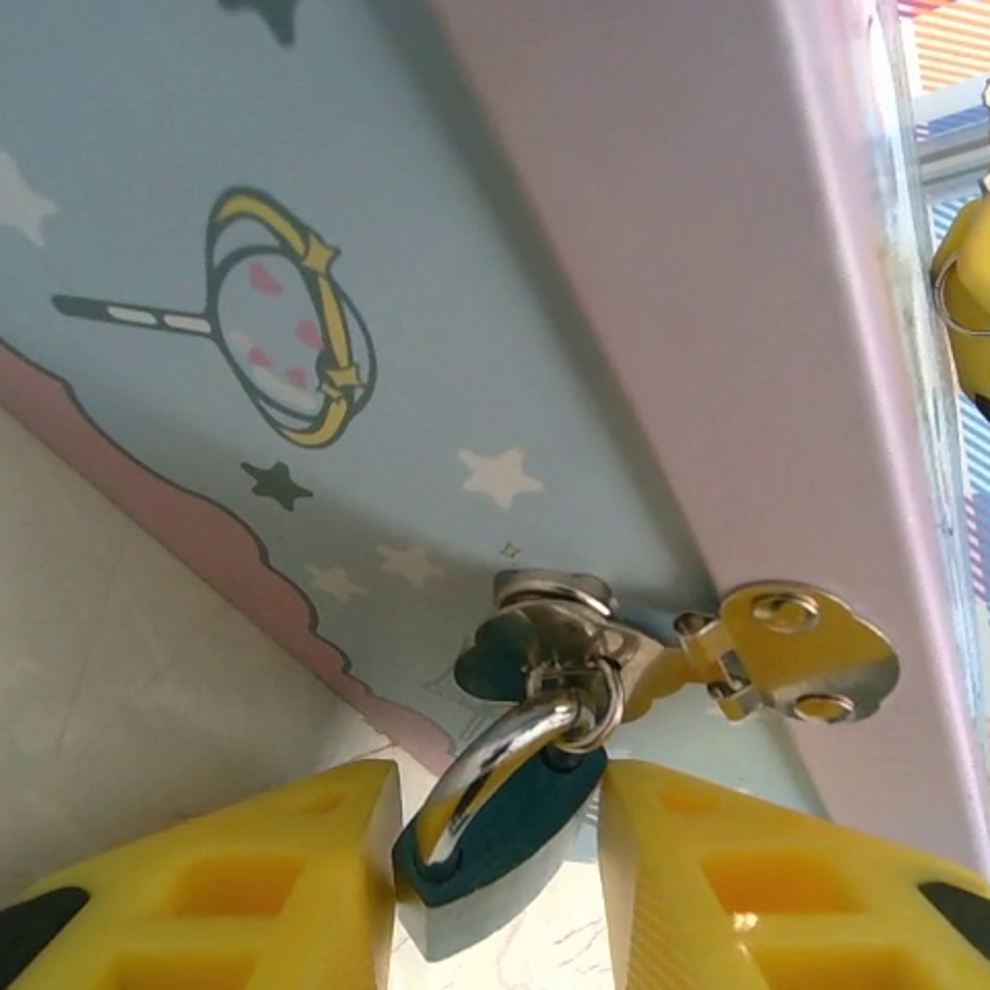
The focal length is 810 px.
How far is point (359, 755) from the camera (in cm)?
11.2
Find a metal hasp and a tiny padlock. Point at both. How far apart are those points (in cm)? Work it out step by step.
Metal hasp: pixel (782, 648), depth ~ 6.8 cm
Tiny padlock: pixel (489, 836), depth ~ 8.3 cm
Offset across the image ~ 3.3 cm
Depth offset = 8.3 - 6.8 = 1.5 cm
Distance = sqrt(offset across the image**2 + depth offset**2) = sqrt(3.3**2 + 1.5**2) = 3.6 cm
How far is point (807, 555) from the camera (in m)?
0.061
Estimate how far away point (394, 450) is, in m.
0.065
